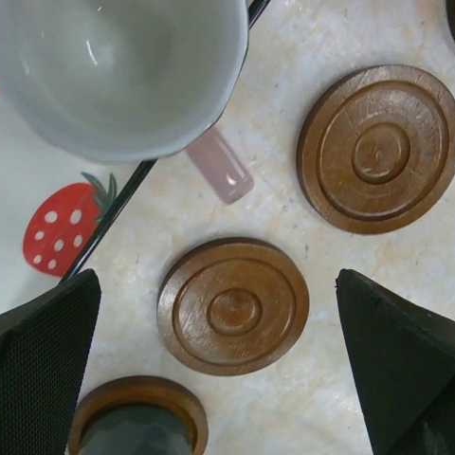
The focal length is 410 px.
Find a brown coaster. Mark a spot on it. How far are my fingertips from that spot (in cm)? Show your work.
Where the fingertips would meet: at (218, 280), depth ≈ 14.9 cm
Brown coaster: at (380, 142), depth ≈ 26.4 cm
Ahead = object depth - fingertip depth = 26.4 - 14.9 = 11.5 cm
Right of the fingertips ≈ 10.5 cm
Down from the fingertips ≈ -7.4 cm
Distance = sqrt(ahead^2 + right^2 + down^2) = sqrt(11.5^2 + 10.5^2 + (-7.4)^2) = 17.2 cm
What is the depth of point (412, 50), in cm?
25.2
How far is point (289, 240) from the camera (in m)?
0.287
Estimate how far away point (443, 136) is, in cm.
26.4
